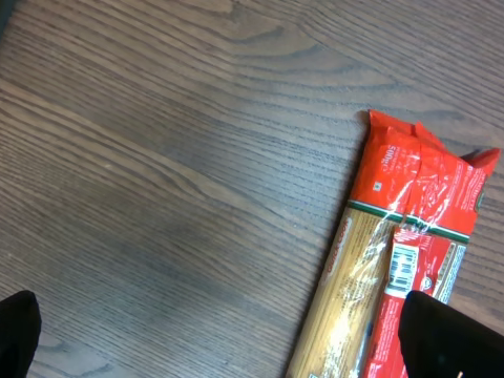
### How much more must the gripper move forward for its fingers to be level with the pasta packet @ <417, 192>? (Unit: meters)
The pasta packet @ <417, 192> is 0.122 m ahead.

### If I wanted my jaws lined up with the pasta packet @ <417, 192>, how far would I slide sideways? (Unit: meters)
0.129 m right.

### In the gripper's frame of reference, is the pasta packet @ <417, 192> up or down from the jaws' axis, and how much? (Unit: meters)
It's 0.024 m down.

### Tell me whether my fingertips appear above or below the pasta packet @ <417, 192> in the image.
The fingertips appear below the pasta packet @ <417, 192> in the image.

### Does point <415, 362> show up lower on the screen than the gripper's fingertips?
Yes.

